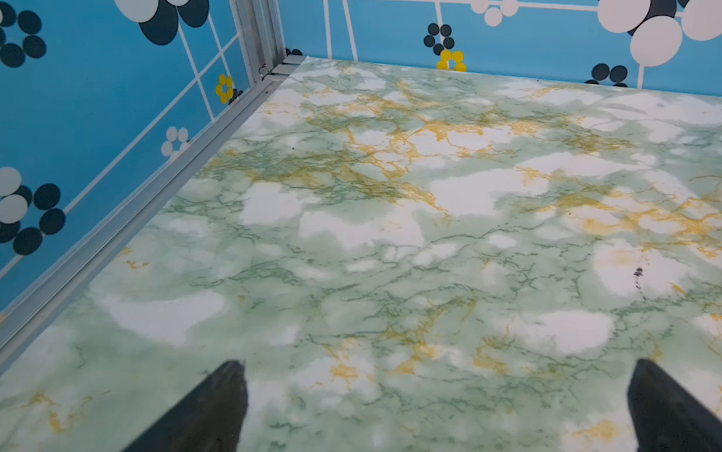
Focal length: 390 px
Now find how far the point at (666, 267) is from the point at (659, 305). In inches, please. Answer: around 1.2 inches
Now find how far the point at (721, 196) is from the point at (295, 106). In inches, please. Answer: around 14.9 inches
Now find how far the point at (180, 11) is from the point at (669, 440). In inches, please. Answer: around 17.9 inches
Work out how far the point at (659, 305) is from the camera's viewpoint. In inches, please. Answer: around 8.3 inches
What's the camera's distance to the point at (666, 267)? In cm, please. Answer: around 22.6 centimetres
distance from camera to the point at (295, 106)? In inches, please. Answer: around 15.6 inches
